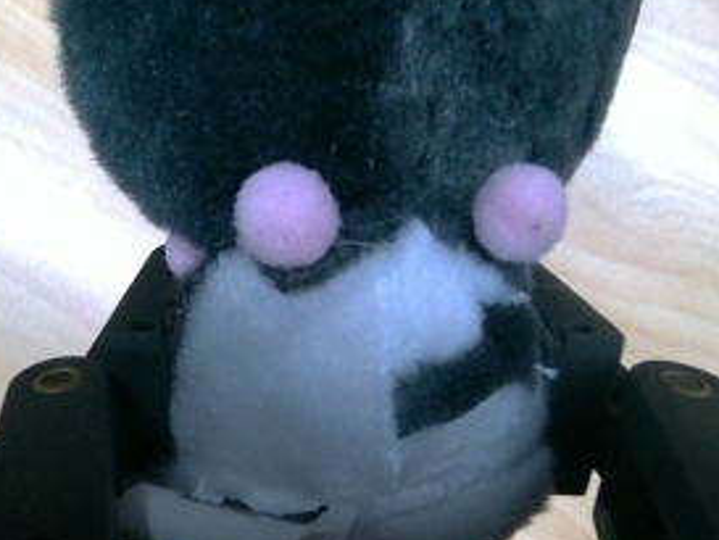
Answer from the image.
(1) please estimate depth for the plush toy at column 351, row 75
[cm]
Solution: approx. 5.6cm
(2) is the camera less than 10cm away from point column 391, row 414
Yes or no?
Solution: yes
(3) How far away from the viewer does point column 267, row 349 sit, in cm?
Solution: approx. 6.7cm
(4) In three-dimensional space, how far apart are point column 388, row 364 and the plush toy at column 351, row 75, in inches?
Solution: approx. 1.2in
